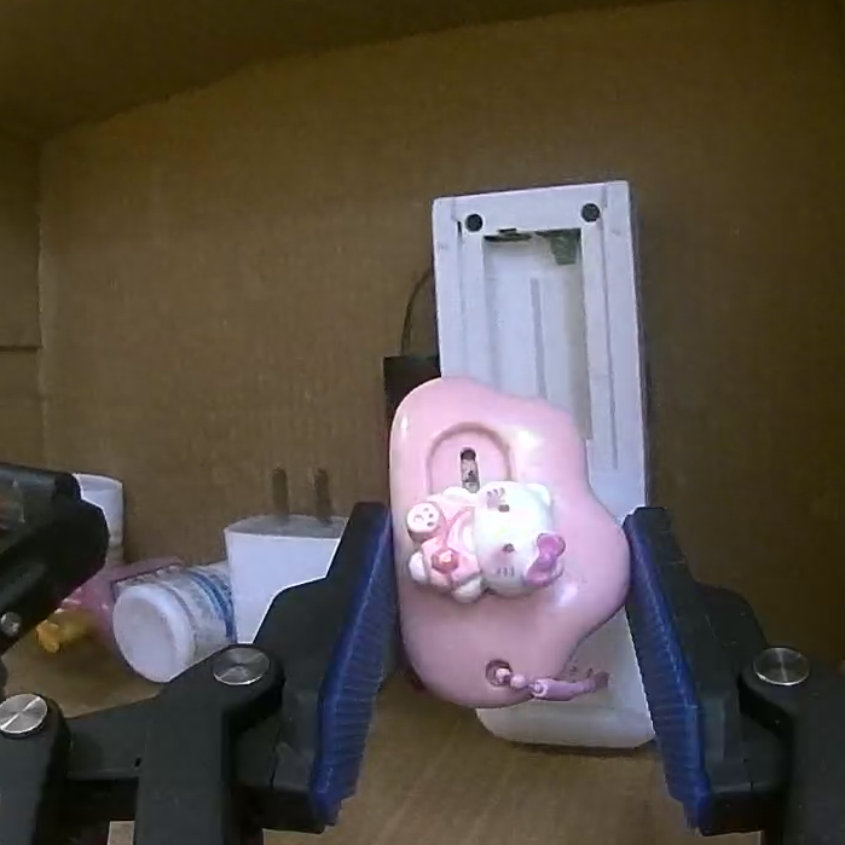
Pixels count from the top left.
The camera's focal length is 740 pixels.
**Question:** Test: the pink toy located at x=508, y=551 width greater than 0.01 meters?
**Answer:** yes

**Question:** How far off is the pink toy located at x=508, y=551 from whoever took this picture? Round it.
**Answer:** 0.10 meters

